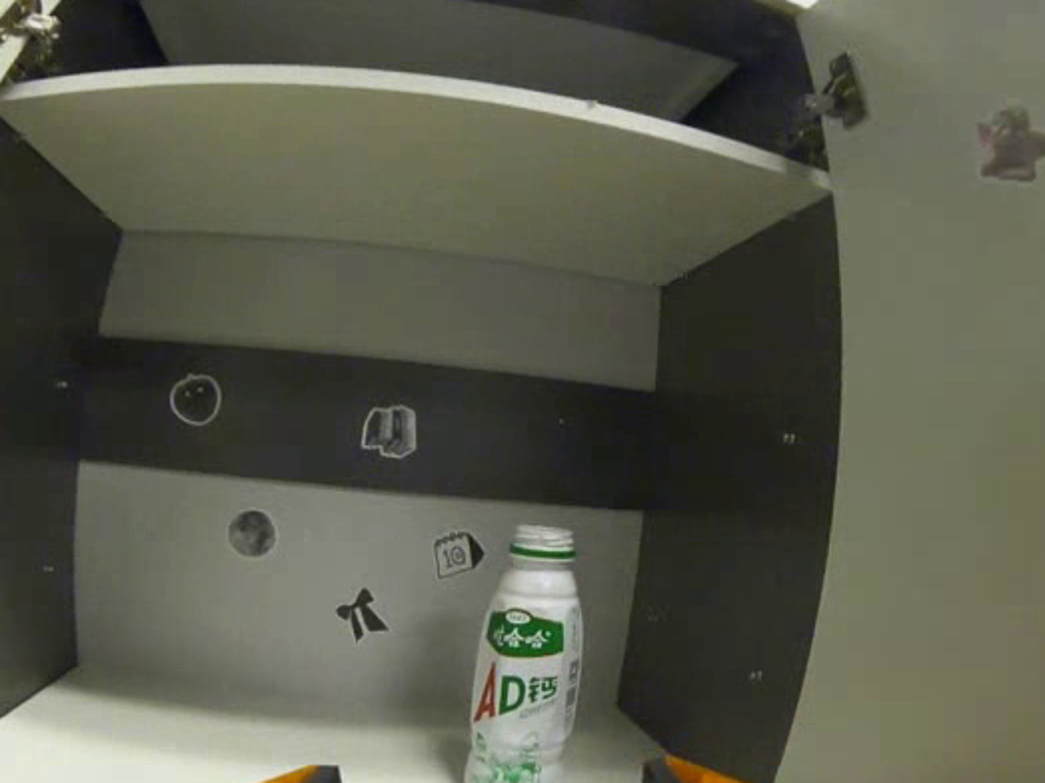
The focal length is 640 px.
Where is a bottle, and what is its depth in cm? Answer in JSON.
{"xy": [526, 678], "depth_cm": 34.8}
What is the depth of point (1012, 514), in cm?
18.4
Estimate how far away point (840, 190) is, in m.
0.292
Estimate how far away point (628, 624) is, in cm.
55.4
